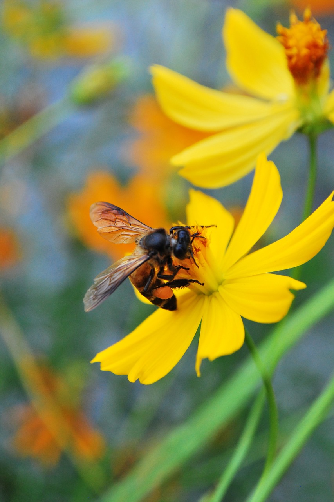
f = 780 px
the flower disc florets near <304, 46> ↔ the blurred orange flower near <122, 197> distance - 3 inches
